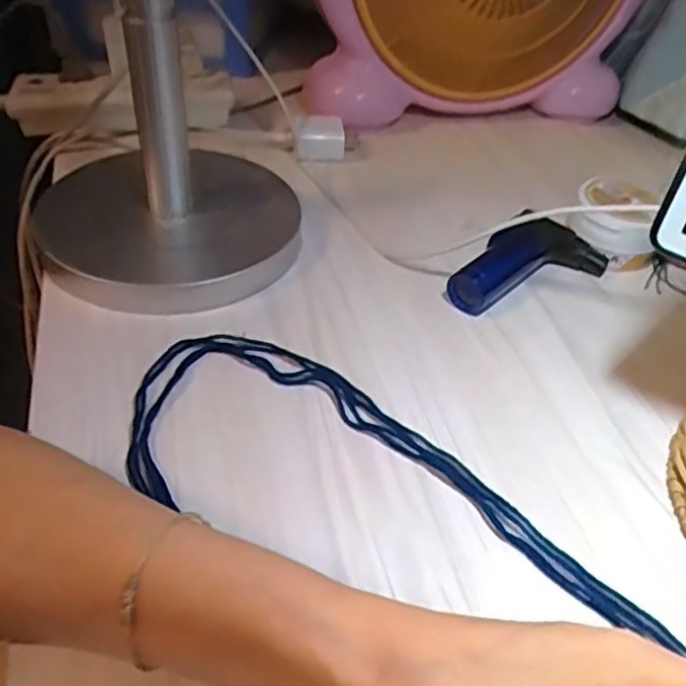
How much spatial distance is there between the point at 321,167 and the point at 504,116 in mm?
231

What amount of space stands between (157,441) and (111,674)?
111 millimetres

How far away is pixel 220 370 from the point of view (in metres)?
0.375

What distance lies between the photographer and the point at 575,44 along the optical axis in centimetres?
64.4

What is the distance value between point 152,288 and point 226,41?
405 mm

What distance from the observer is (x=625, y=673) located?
17.0 centimetres

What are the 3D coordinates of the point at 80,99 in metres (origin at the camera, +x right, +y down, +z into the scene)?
(-0.220, -0.204, 0.560)

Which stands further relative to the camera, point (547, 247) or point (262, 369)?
point (547, 247)

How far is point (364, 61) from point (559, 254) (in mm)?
273

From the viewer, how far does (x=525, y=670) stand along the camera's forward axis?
0.173m

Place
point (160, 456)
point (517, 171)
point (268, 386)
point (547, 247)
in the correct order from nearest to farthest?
point (160, 456) → point (268, 386) → point (547, 247) → point (517, 171)

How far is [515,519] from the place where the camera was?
313 millimetres

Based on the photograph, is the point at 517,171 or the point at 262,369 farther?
the point at 517,171

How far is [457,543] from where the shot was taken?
0.305 metres

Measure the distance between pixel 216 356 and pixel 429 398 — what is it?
0.124 m

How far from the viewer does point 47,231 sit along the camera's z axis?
1.702 feet

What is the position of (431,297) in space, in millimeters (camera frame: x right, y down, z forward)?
(58, -30, 440)

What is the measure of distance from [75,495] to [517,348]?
0.271 meters

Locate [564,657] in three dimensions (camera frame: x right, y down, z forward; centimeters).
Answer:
(5.8, 8.2, 17.5)

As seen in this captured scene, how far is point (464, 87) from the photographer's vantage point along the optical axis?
0.649 m

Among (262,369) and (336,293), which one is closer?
(262,369)

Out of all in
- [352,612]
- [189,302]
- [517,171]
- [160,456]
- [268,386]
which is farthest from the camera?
[517,171]

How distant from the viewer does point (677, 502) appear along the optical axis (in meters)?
0.324
